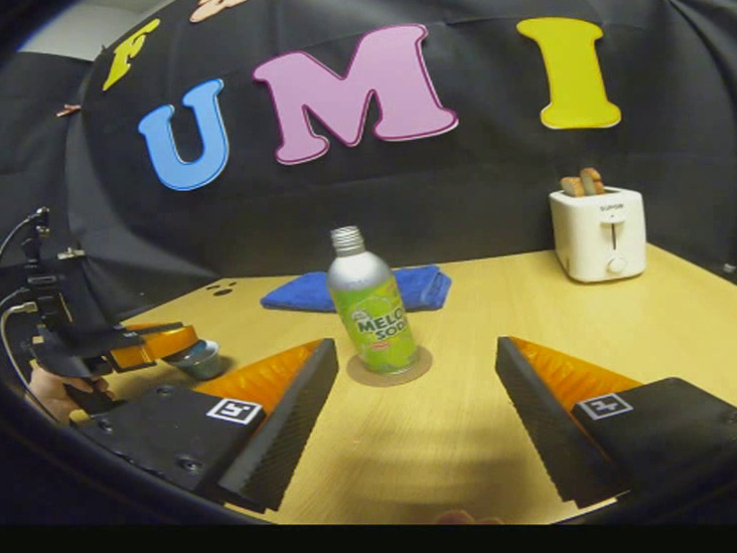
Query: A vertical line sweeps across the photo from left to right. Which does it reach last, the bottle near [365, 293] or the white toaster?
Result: the white toaster
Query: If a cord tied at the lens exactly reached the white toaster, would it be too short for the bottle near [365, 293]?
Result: no
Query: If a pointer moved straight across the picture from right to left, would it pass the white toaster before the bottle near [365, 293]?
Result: yes
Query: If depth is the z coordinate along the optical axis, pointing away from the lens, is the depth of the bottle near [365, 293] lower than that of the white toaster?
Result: yes
